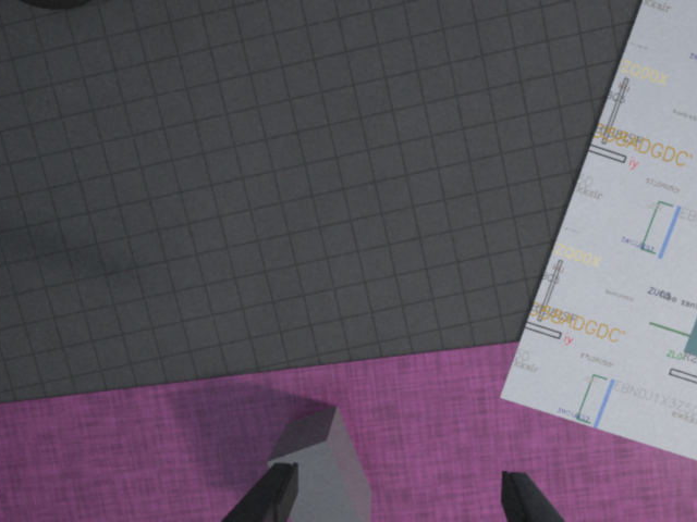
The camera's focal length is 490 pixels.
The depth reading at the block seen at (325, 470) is 240 millimeters.
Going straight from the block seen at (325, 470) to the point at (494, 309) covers 121 millimeters.
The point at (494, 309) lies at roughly 268 millimeters from the camera.
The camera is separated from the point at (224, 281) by 281 millimeters.
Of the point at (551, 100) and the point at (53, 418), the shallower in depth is the point at (551, 100).
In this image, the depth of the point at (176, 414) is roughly 290 millimeters.
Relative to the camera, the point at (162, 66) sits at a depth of 272 millimeters.
